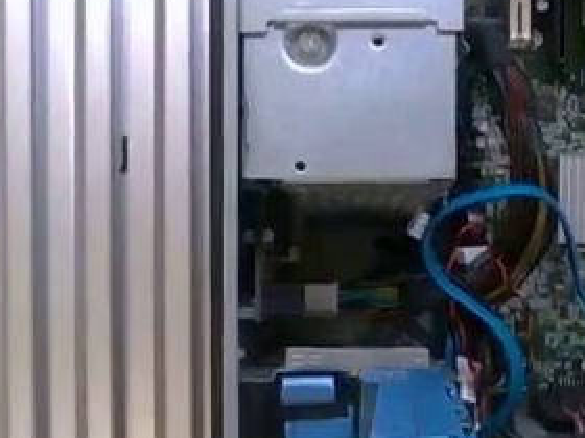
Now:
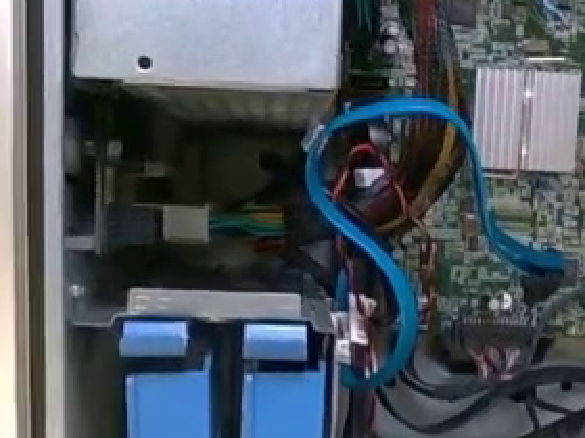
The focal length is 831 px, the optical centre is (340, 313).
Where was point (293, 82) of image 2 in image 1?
[419, 175]
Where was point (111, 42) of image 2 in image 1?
[275, 151]
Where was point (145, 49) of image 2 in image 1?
[300, 155]
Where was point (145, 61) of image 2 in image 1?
[300, 164]
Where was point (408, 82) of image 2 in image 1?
[498, 171]
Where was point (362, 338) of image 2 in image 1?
[471, 397]
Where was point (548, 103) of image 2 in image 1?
out of view
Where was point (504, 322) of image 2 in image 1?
out of view
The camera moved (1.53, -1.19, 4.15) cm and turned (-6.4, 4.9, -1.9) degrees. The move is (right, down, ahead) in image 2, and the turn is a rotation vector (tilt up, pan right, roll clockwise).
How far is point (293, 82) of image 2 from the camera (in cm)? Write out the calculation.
Match in image 1: (419, 175)
Lens distortion: small
With the camera's turn undone = (419, 175) rotated by (6.4, -4.9, 1.9) degrees = (355, 80)
Parallax in x = 355 − 293 = 62 px
Pixels from centre = 355 − 340 = 15 px
Depth = (focal length × move right − pixels from centre × move ahead) / parallax = (831 × 1.53 − 15 × 4.15) / 62 = (1271.43 − 62.25) / 62 = 1209.18 / 62 = 19.5 cm
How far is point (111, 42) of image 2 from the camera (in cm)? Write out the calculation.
Match in image 1: (275, 151)
Lens distortion: small
With the camera's turn undone = (275, 151) rotated by (6.4, -4.9, 1.9) degrees = (207, 46)
Parallax in x = 207 − 111 = 96 px
Pixels from centre = 207 − 340 = -133 px
Depth = (focal length × move right − pixels from centre × move ahead) / parallax = (831 × 1.53 − (-133) × 4.15) / 96 = (1271.43 − (-551.95)) / 96 = 1823.38 / 96 = 19.0 cm
